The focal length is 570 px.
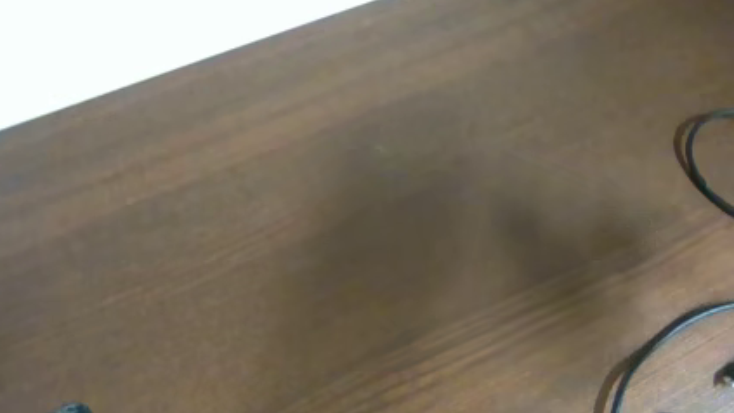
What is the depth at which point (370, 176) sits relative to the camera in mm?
534

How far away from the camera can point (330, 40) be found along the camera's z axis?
0.64 m

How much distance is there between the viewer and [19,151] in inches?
21.92

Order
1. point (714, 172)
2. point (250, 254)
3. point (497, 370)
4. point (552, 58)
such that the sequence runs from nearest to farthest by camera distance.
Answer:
point (497, 370) → point (250, 254) → point (714, 172) → point (552, 58)

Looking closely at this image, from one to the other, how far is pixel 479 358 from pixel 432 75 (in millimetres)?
309

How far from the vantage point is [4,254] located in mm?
496

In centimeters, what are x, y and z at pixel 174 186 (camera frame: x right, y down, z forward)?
(-17.9, -1.8, 53.1)

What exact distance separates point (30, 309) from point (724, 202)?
24.31 inches

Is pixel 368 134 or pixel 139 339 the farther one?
pixel 368 134

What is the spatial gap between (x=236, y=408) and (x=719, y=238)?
437 millimetres

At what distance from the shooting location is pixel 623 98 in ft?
1.92

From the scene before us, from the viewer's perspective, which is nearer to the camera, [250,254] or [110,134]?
[250,254]

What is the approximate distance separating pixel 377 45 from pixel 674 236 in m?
0.36

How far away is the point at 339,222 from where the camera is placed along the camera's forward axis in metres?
0.51

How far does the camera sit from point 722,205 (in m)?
0.51

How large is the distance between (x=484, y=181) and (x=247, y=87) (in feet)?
0.87

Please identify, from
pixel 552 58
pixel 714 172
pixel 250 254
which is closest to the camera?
pixel 250 254

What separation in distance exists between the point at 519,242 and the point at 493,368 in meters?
0.12

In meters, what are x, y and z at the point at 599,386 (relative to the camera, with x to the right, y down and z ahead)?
(0.180, 0.139, 0.422)

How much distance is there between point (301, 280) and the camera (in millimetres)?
477

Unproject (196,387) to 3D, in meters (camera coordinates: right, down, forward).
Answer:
(-0.131, 0.139, 0.428)

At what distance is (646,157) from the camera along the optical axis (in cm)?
54.2

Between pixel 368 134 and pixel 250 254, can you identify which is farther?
pixel 368 134
